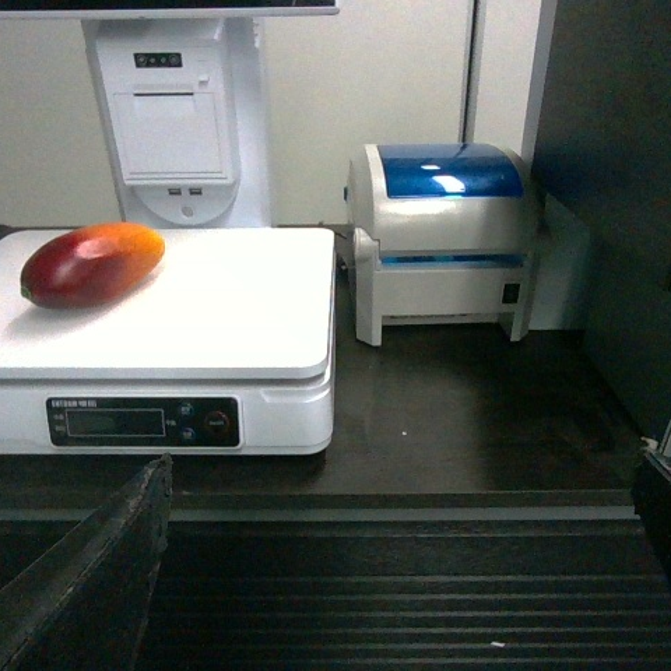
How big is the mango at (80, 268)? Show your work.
Physical size ≈ 11.4 cm
Opposite edges: (20, 280), (164, 252)
Size in the image = sqrt((164 - 20)^2 + (280 - 252)^2) = 147 px
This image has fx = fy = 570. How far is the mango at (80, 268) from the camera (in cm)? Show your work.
Distance from the camera = focal length * physical size / size in the image = 570 * 11.4 / 147 = 44.2 cm
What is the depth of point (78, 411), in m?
0.38
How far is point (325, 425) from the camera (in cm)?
39.7
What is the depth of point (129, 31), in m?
0.55
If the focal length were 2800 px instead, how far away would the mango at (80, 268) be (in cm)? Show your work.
Distance from the camera = focal length * physical size / size in the image = 2800 * 11.4 / 147 = 217.1 cm
